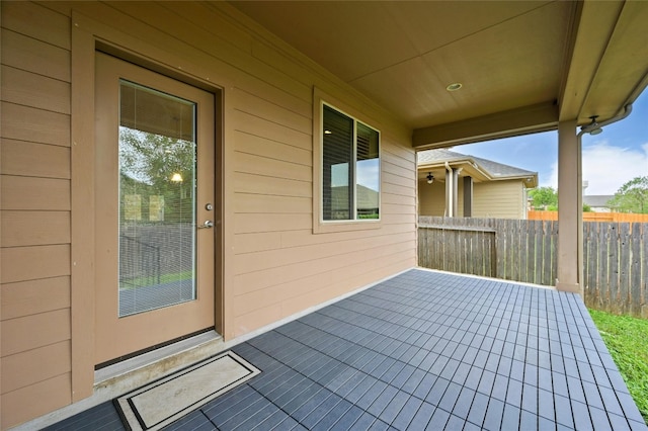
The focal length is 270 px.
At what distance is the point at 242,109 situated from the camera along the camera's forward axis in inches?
88.3

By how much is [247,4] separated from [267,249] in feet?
6.61

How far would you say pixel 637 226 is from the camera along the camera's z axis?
361 centimetres

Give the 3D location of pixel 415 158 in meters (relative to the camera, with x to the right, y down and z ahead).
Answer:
(1.83, -1.14, 5.32)

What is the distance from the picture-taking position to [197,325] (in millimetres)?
2068

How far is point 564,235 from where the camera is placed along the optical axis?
12.2 feet

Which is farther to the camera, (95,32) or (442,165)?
(442,165)

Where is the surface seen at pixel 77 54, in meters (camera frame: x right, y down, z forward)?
(-1.32, -0.86, 1.42)

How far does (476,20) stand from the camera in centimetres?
224

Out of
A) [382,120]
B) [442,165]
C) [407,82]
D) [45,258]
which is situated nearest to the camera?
[45,258]

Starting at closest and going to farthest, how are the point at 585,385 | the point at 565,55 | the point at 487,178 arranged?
the point at 585,385
the point at 565,55
the point at 487,178

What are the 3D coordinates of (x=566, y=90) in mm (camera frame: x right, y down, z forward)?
(2512, -1295, 2752)

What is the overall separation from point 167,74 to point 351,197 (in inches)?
93.6

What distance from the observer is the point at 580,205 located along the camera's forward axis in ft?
11.9

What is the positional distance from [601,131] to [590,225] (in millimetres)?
1327

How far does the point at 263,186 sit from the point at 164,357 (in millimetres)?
1459

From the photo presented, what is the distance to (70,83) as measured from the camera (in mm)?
1401

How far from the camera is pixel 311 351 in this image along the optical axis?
2.08 meters

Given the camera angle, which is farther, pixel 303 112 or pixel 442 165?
pixel 442 165

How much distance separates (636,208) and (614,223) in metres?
12.8

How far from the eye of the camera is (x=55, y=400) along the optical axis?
4.45 ft

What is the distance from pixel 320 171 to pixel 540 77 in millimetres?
2800

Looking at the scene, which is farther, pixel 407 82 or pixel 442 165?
pixel 442 165
